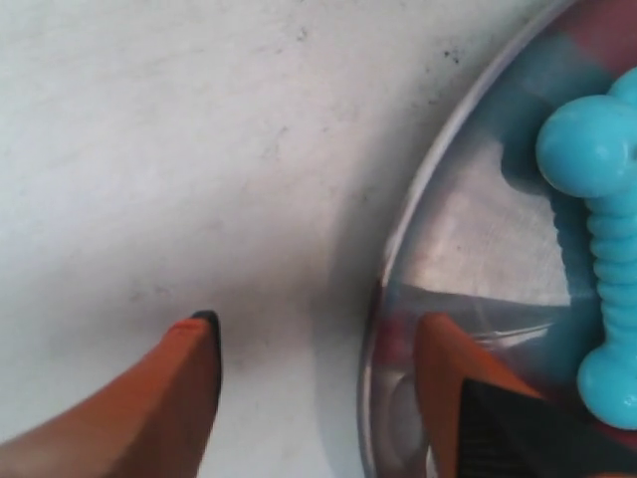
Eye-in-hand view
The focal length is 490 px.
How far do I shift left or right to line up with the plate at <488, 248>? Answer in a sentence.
In the left-right direction, the plate at <488, 248> is displaced from the claw by 56mm right.
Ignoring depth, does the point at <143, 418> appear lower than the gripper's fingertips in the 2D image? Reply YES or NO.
YES.
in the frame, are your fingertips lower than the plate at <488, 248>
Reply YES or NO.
YES.
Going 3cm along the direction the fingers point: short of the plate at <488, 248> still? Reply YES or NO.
YES.
